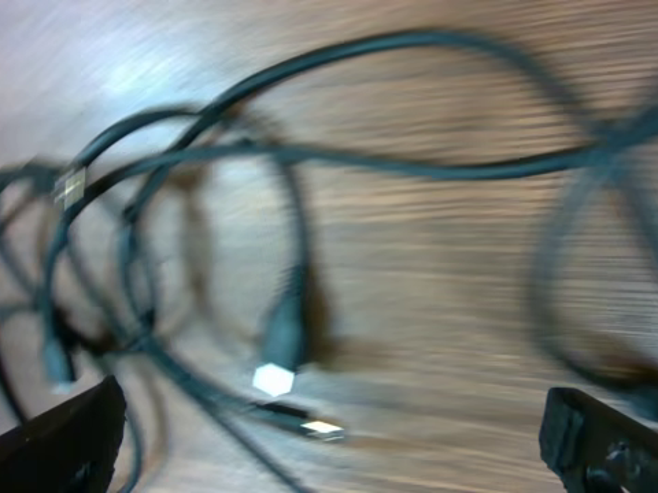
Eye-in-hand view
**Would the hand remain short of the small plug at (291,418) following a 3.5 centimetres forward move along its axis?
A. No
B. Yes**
B

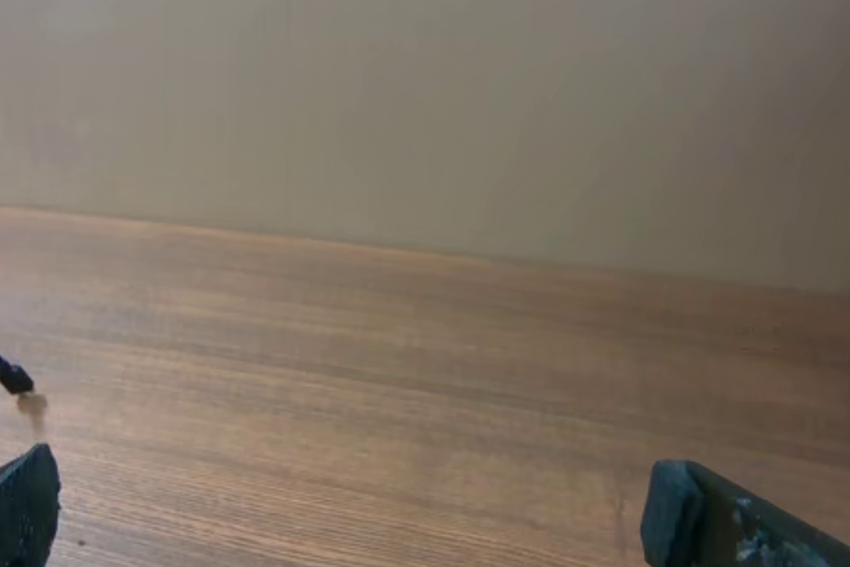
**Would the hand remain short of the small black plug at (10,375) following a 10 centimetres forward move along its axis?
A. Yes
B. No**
A

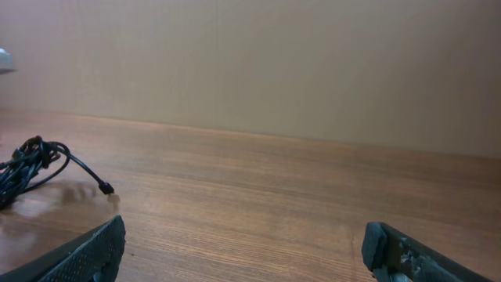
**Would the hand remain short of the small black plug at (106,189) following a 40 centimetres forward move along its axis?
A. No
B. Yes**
A

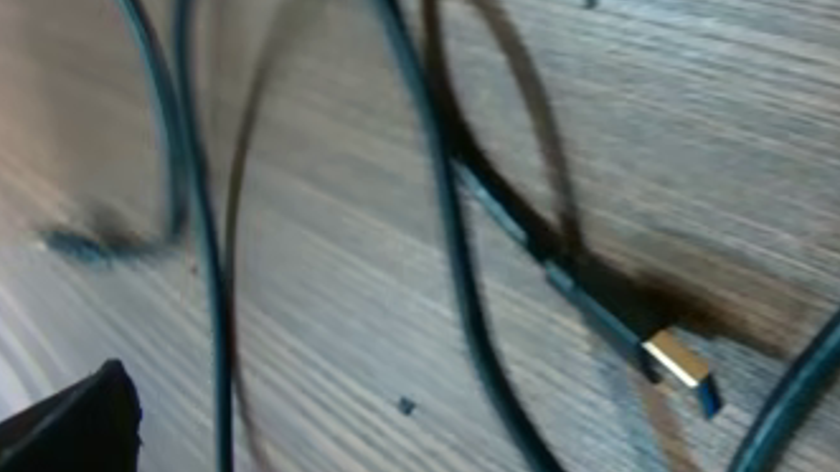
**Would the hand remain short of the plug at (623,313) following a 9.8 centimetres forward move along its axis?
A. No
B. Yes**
A

